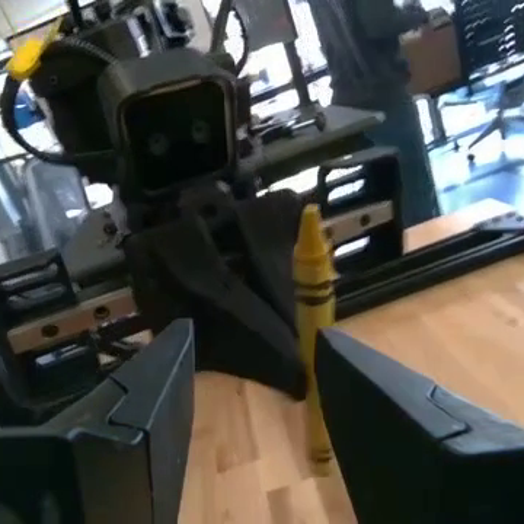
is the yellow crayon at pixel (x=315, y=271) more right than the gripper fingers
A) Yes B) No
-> A)
